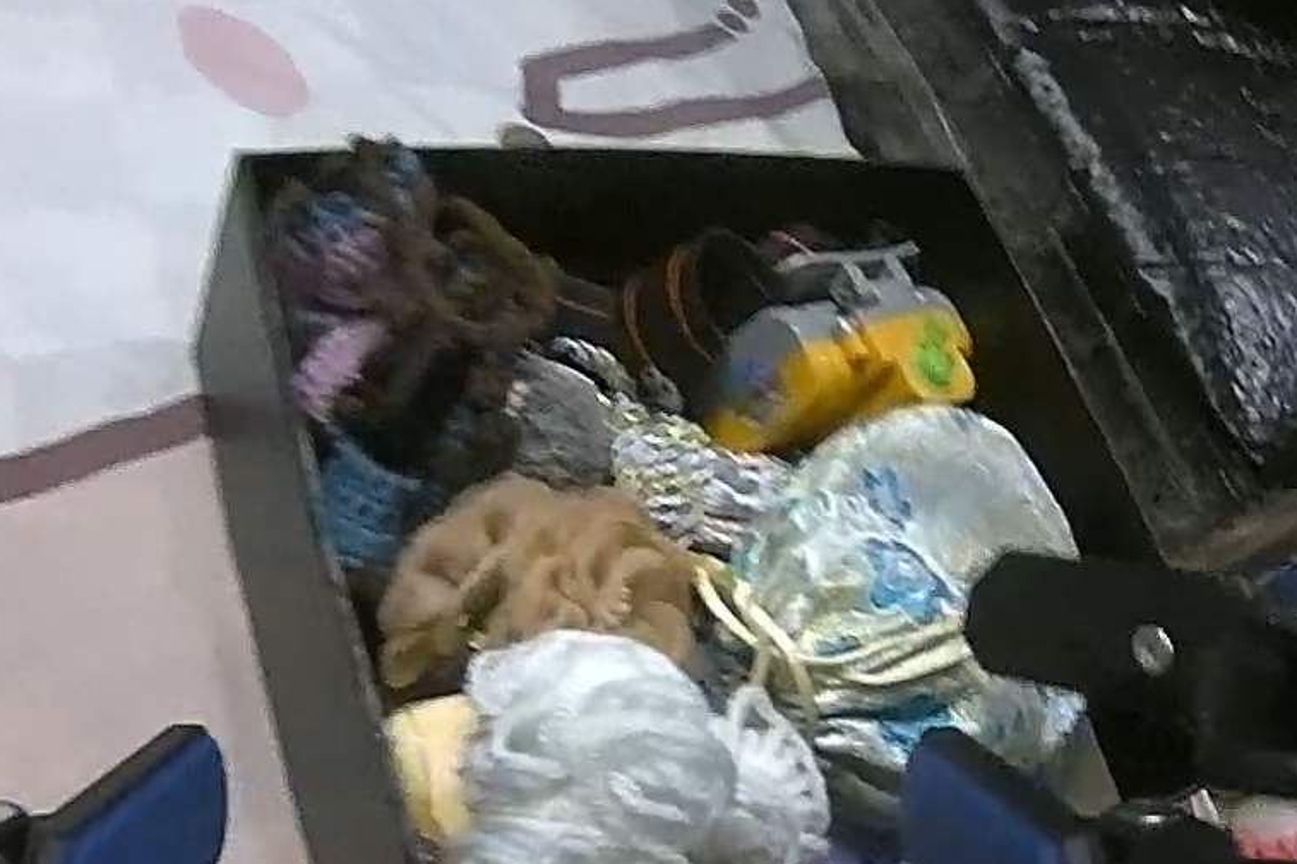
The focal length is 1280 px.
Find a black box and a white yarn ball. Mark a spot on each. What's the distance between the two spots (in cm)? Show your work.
Black box: pixel (590, 210), depth ≈ 29.1 cm
White yarn ball: pixel (619, 804), depth ≈ 19.1 cm
Difference across the image ≈ 10.9 cm
Depth difference = 29.1 − 19.1 = 10.0 cm
Distance = √(difference across the image² + depth difference²) = √(10.9² + 10.0²) = 14.8 cm
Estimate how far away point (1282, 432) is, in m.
0.336
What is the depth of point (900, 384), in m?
0.295
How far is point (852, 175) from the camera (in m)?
0.318
